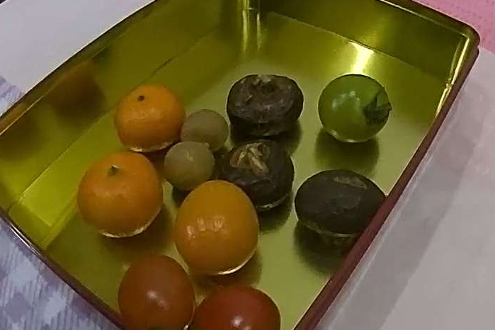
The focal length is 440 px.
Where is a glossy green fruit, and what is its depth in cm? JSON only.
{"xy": [353, 105], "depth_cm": 21.2}
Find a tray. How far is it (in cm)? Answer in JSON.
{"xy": [259, 12], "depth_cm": 29.9}
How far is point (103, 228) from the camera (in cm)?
17.6
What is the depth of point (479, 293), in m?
0.192
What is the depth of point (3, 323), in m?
0.167
